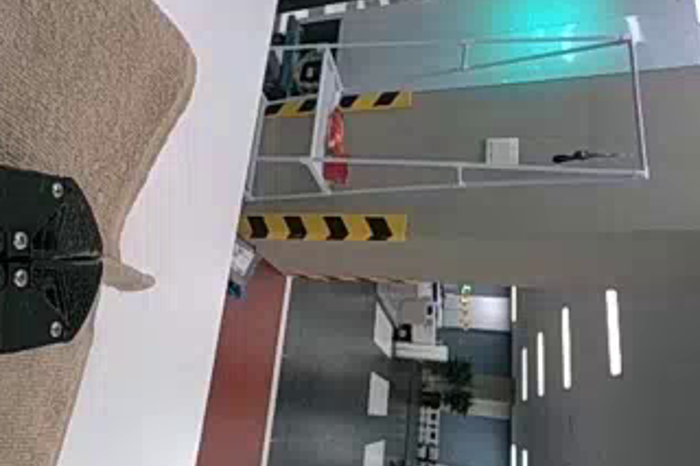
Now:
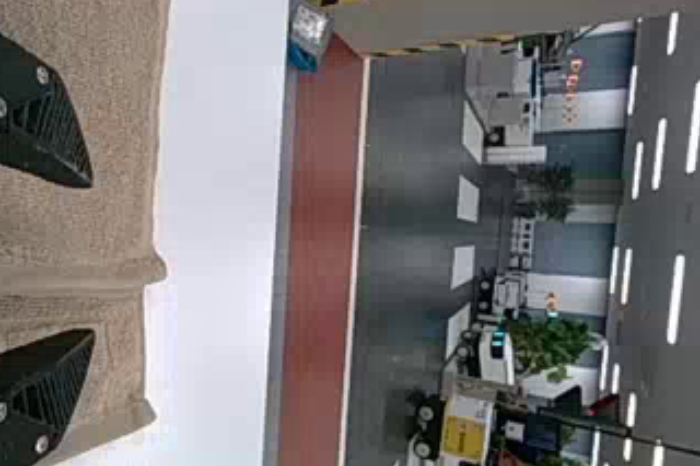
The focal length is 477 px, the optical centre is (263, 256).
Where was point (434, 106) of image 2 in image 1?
[350, 304]
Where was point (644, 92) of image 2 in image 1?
[523, 306]
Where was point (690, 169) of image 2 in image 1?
[566, 385]
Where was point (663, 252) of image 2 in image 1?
[555, 462]
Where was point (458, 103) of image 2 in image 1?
[371, 304]
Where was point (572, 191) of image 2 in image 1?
[471, 385]
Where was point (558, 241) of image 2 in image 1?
[462, 434]
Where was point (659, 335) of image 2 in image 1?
out of view
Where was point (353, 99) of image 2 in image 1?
[274, 311]
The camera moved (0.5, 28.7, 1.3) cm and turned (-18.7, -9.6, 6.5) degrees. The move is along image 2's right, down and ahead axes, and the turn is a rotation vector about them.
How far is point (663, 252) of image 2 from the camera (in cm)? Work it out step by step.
Match in image 1: (555, 462)
Lens distortion: small
Corrected for the turn = (555, 462) rotated by (18.7, 9.6, -6.5) degrees = (664, 270)
Disparity in y = 270 - 252 = 18 px
Pixels from centre = 270 - 256 = 14 px
Depth = (focal length * move down - pixels from centre * move ahead) / disparity = (477 * 28.7 - 14 * 1.3) / 18 = (13689.9 - 18.2) / 18 = 13671.7 / 18 = 759.5 cm
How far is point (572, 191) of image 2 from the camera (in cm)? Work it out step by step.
Match in image 1: (471, 385)
Lens distortion: small
Corrected for the turn = (471, 385) rotated by (18.7, 9.6, -6.5) degrees = (573, 200)
Disparity in y = 200 - 191 = 9 px, too small to triangulate
Depth: about 1232.0 cm
